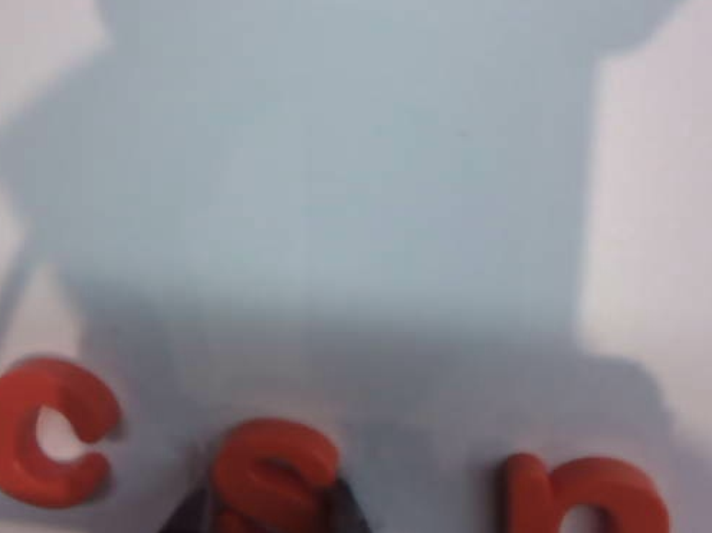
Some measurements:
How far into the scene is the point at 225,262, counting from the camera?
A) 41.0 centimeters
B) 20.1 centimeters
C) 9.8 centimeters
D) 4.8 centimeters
C) 9.8 centimeters
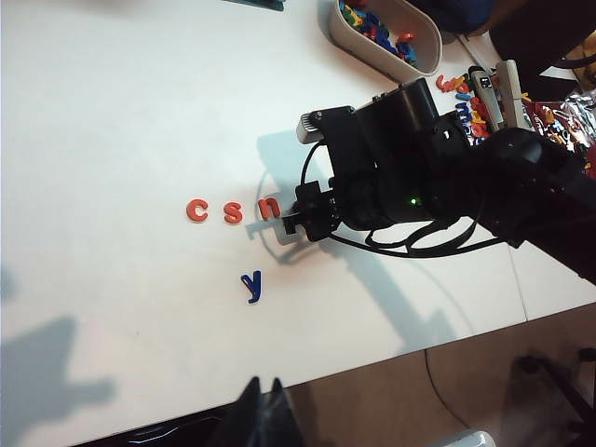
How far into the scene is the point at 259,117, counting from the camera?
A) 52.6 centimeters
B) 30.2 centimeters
A) 52.6 centimeters
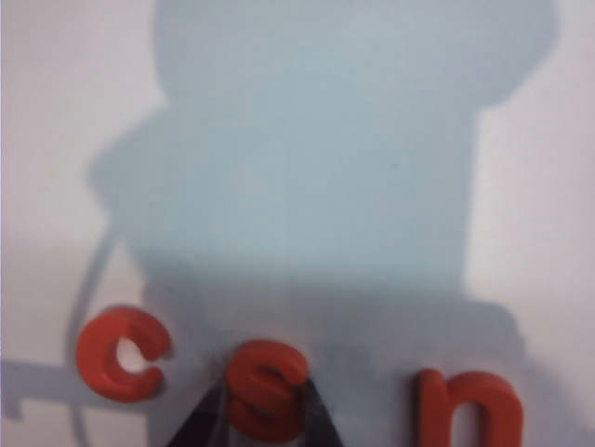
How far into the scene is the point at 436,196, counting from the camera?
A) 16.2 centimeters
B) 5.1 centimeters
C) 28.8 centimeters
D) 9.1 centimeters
D) 9.1 centimeters
